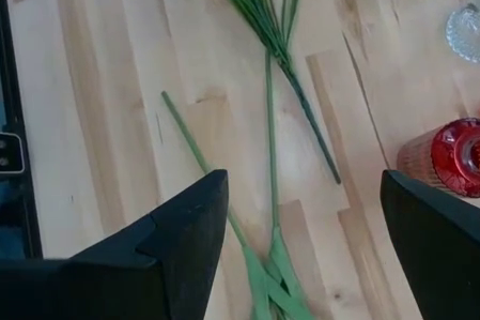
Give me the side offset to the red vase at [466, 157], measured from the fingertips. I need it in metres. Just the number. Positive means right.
0.097
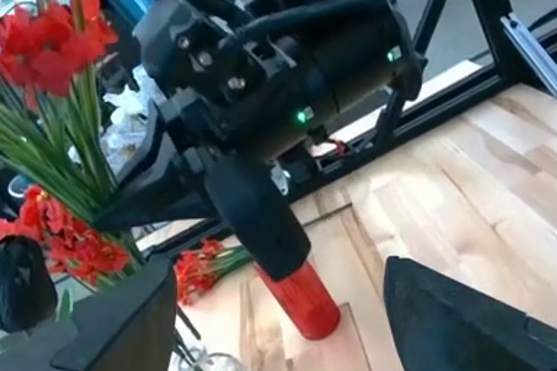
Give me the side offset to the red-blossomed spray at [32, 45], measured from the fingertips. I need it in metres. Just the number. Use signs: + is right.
-0.110
